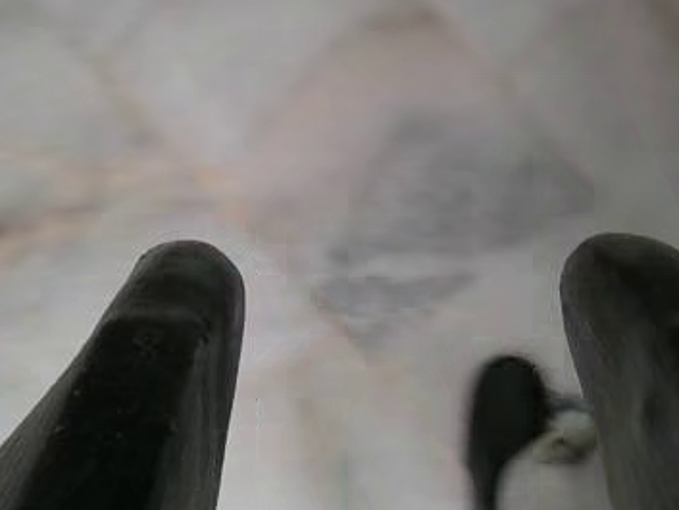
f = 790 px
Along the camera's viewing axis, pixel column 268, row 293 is 67 cm out.
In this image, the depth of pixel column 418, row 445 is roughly 65 cm.
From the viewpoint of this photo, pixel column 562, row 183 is 67 cm away.
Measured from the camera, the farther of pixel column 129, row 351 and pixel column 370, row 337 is pixel column 370, row 337.
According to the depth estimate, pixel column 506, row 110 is 68 cm from the camera.
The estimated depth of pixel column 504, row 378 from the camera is 60 cm.
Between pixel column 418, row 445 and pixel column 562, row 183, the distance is 25 cm.
